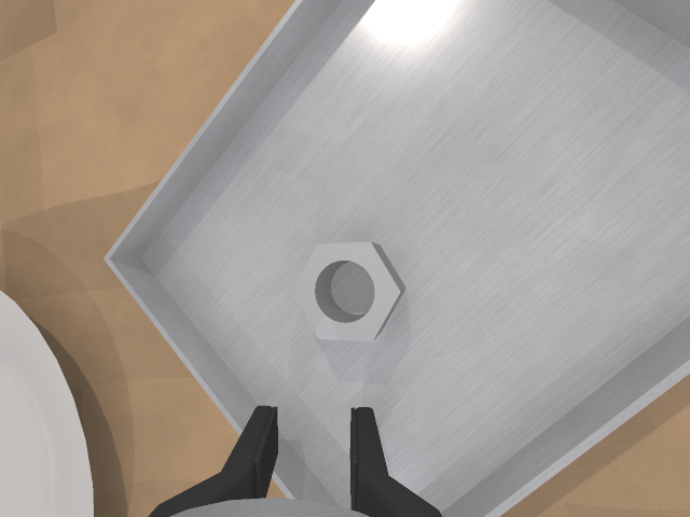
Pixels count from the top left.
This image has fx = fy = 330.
Q1. Depth of the tray @ (473, 213) from the viewer?
A1. approx. 0.114 m

Q2. Find the distance between the nut @ (323, 302) and the camera.
A2. approx. 0.117 m

Q3. Is distance camera to the spot at (469, 51) smaller than 0.2 m?
A3. yes

